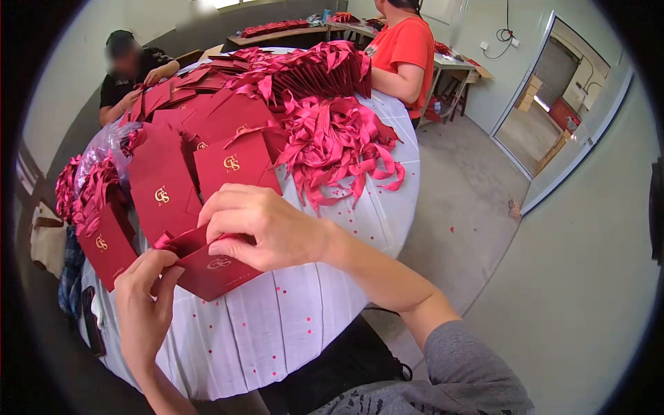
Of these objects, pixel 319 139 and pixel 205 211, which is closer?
pixel 205 211

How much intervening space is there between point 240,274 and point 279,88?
0.413 metres

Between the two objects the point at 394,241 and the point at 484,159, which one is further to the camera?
the point at 484,159

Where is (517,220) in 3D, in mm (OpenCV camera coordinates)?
(1568, 84, 1419)

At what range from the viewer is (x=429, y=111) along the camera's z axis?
5.781 feet

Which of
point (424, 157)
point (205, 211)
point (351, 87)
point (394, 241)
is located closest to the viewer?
point (205, 211)

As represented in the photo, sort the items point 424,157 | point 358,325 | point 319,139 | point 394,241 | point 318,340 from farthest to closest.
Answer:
point 424,157
point 358,325
point 319,139
point 394,241
point 318,340

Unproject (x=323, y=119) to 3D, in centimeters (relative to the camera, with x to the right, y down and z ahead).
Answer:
(-3.5, -17.5, 38.3)

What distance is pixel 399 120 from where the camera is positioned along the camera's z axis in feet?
1.753

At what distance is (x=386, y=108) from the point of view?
1.822 ft

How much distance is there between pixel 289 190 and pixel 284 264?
0.684 feet

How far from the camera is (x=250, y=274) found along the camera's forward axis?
0.901ft

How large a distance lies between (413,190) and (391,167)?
0.064m

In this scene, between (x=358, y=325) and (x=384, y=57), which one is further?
(x=384, y=57)

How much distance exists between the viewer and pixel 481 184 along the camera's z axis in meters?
1.603

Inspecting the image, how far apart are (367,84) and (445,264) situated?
3.691 feet

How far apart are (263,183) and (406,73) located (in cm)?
56.1

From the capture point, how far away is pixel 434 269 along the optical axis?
1.175m

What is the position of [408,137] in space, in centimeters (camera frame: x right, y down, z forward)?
(16.8, -18.2, 49.5)

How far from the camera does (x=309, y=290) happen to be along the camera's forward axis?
29.1 cm

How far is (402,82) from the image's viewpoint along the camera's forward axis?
0.562 m

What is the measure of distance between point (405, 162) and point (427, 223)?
102.9 centimetres

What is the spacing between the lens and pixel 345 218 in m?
0.360
